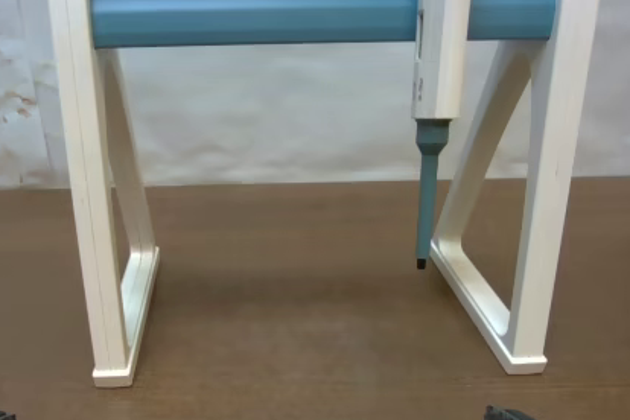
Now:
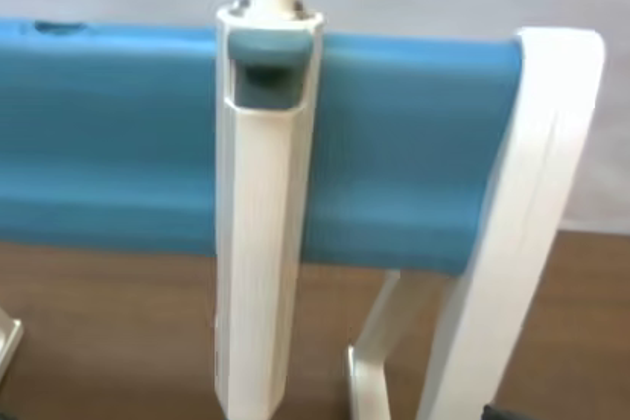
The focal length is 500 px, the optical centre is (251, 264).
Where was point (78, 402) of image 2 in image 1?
[224, 293]
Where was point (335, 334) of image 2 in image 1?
[411, 240]
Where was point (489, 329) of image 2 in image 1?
[574, 65]
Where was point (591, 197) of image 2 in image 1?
[574, 146]
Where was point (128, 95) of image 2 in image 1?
out of view
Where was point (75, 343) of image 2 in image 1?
[204, 262]
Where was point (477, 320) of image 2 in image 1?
[566, 60]
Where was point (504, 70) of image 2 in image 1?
out of view
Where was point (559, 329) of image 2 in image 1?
[581, 225]
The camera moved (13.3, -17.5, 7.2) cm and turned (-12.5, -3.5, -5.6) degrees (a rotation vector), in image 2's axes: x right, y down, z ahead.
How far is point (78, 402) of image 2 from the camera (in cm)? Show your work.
Match in image 1: (224, 293)
Lens distortion: small
Without the rotation = (224, 293) rotated by (12.5, 3.5, 5.6) degrees = (257, 182)
Disparity in y = 182 - 402 = -220 px
Pixels from centre = 182 - 264 = -82 px
Depth = (focal length × move down - pixels from centre × move ahead) / disparity = (500 × (-17.5) - (-82) × 7.2) / (-220) = (-8750 - (-590.4)) / (-220) = -8159.6 / (-220) = 37.1 cm
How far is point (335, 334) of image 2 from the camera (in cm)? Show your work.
Match in image 1: (411, 240)
Lens distortion: small
Without the rotation = (411, 240) rotated by (12.5, 3.5, 5.6) degrees = (458, 145)
Disparity in y = 145 - 334 = -189 px
Pixels from centre = 145 - 264 = -119 px
Depth = (focal length × move down - pixels from centre × move ahead) / disparity = (500 × (-17.5) - (-119) × 7.2) / (-189) = (-8750 - (-856.8)) / (-189) = -7893.2 / (-189) = 41.8 cm
